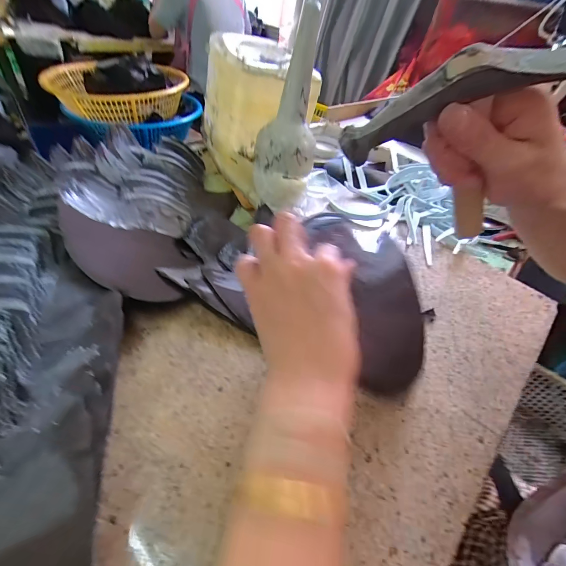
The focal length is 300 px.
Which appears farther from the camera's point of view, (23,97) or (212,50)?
(23,97)

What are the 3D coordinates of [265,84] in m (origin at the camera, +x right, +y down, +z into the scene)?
(-0.024, -0.269, 0.405)

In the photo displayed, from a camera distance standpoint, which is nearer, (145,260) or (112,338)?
(112,338)

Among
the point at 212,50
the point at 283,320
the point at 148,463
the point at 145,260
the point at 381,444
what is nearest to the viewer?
the point at 283,320

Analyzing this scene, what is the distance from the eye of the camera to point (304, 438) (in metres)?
0.148

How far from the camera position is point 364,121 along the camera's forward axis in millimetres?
890

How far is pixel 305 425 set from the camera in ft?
0.497

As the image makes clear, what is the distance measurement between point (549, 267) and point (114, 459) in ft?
1.538

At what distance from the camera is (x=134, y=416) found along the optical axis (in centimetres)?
24.5

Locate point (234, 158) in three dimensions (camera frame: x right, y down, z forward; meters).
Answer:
(-0.076, -0.191, 0.461)

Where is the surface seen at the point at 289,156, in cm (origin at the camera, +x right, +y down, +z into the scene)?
(0.9, -17.1, 40.6)

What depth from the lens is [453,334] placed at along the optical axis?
354mm

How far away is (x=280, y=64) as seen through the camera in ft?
1.328

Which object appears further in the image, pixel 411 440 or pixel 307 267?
pixel 411 440

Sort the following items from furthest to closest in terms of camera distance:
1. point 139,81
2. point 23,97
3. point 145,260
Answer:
point 23,97 → point 139,81 → point 145,260

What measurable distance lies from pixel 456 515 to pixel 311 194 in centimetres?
38.8

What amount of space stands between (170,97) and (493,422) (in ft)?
4.479

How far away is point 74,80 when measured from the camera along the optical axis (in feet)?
3.595

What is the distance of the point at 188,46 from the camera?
137.1 centimetres

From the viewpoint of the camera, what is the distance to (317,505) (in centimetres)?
13.0

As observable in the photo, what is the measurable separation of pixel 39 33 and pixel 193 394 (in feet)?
4.979

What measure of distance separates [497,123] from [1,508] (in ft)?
1.169

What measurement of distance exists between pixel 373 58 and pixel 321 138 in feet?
6.415
